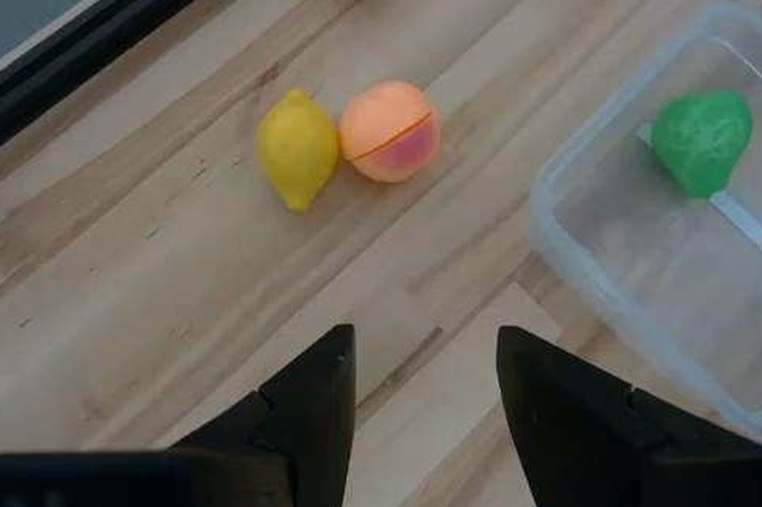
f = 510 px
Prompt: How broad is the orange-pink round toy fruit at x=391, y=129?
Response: 5.2 centimetres

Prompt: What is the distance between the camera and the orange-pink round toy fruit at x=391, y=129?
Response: 25.6 centimetres

